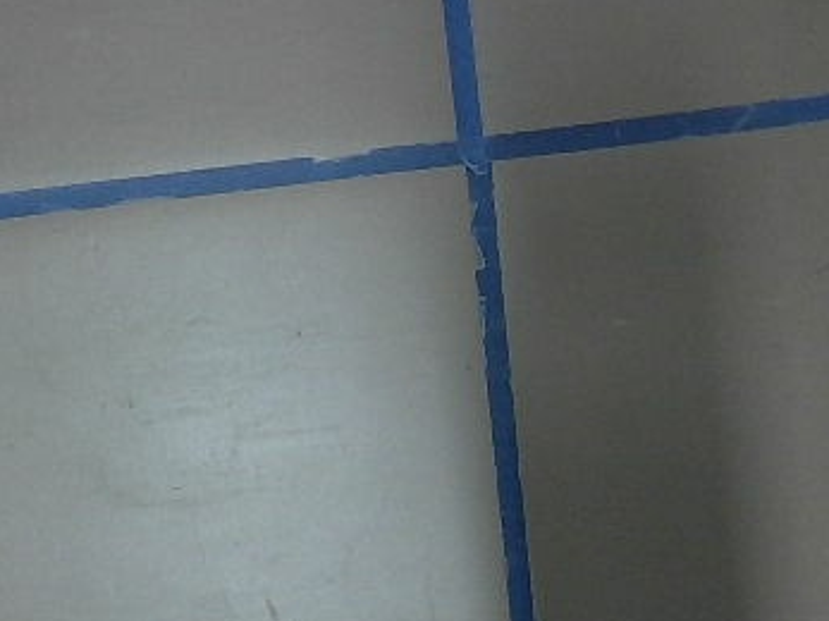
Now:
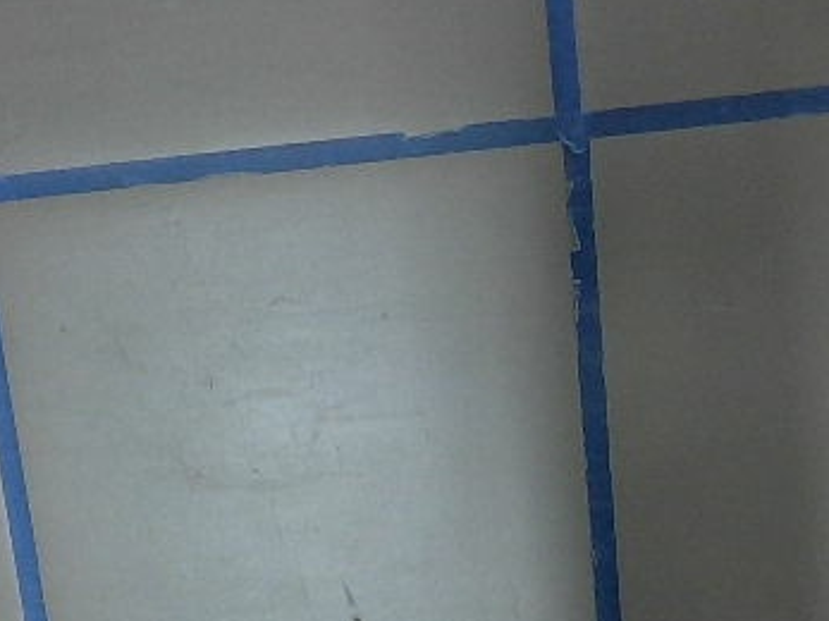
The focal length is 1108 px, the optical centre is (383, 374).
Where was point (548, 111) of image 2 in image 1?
[451, 135]
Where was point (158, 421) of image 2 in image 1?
[80, 442]
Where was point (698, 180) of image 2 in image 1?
[596, 200]
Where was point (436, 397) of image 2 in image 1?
[351, 413]
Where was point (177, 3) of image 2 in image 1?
[90, 34]
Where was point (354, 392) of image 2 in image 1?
[272, 410]
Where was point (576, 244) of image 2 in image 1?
[481, 263]
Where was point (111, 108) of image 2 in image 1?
[26, 136]
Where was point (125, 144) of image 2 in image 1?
[41, 171]
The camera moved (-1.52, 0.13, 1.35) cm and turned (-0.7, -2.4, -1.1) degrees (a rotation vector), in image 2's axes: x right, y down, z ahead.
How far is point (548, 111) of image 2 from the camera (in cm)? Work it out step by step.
In image 1: (451, 135)
Lens distortion: small
Without the rotation = (451, 135) rotated by (0.7, 2.4, 1.1) degrees = (503, 122)
Disparity in x = 503 - 548 = -45 px
Pixels from centre = 503 - 383 = 120 px
Depth = (focal length × move right - pixels from centre × move ahead) / disparity = (1108 × (-1.52) - 120 × 1.35) / (-45) = (-1684.16 - 162) / (-45) = -1846.16 / (-45) = 41.0 cm
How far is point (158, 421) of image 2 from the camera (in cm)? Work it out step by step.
In image 1: (80, 442)
Lens distortion: small
Without the rotation = (80, 442) rotated by (0.7, 2.4, 1.1) degrees = (128, 422)
Disparity in x = 128 - 158 = -30 px
Pixels from centre = 128 - 383 = -255 px
Depth = (focal length × move right - pixels from centre × move ahead) / disparity = (1108 × (-1.52) - (-255) × 1.35) / (-30) = (-1684.16 - (-344.25)) / (-30) = -1339.91 / (-30) = 44.7 cm
